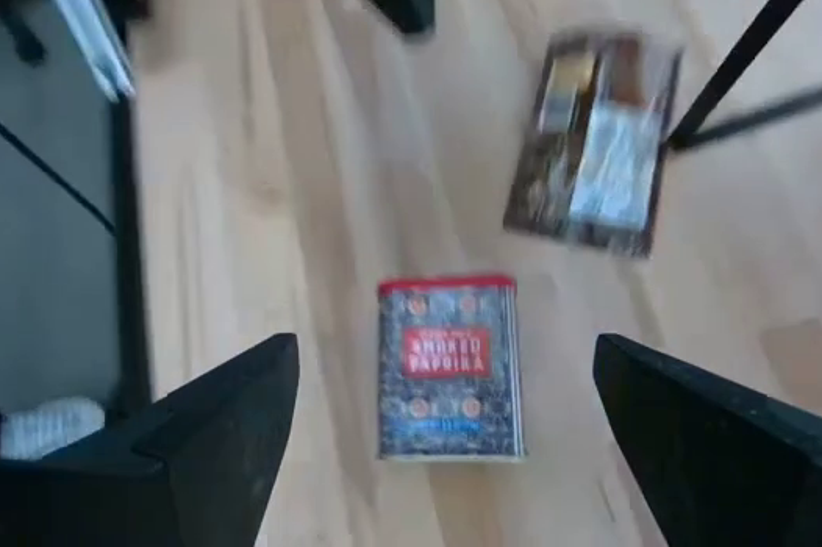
Quick check: width of the brown packet seen at [585, 189]? Roughly is fine. Say it as you would aloud.
Eight centimetres.
